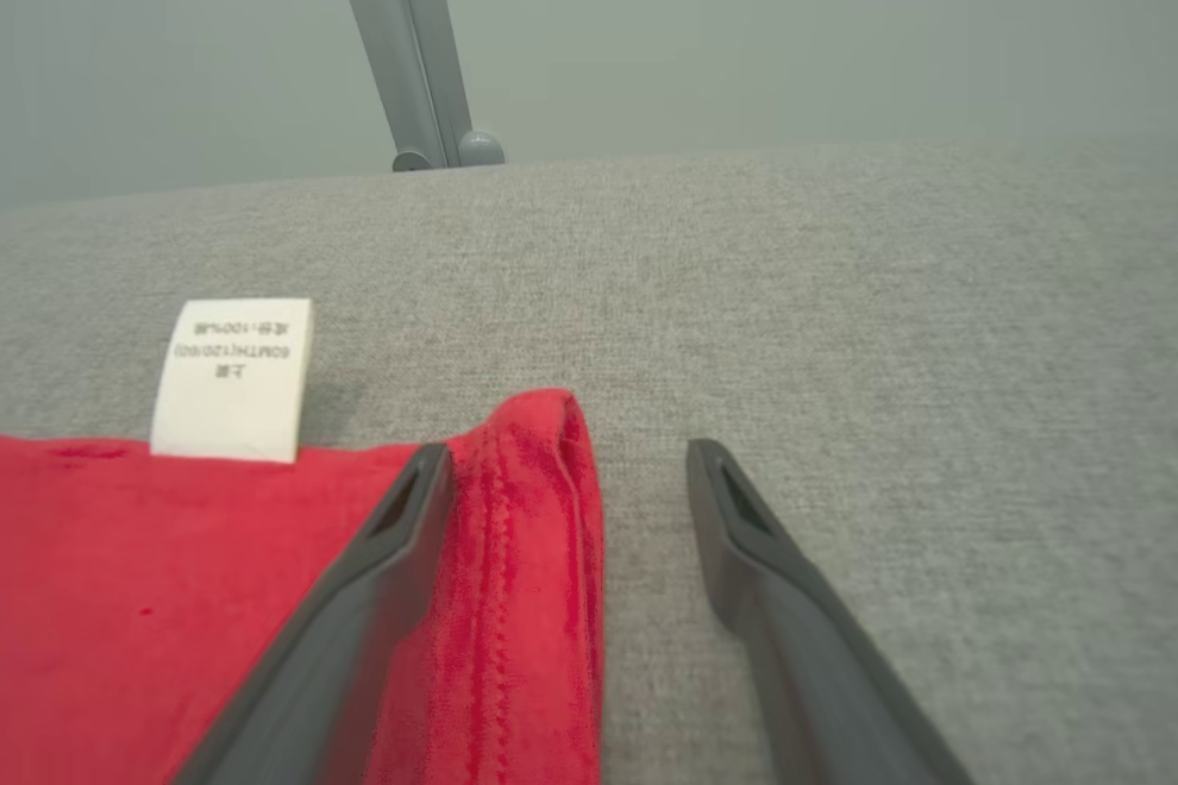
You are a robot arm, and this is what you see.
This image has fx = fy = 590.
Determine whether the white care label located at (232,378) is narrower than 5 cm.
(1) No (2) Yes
2
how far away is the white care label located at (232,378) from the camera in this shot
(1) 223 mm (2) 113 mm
2
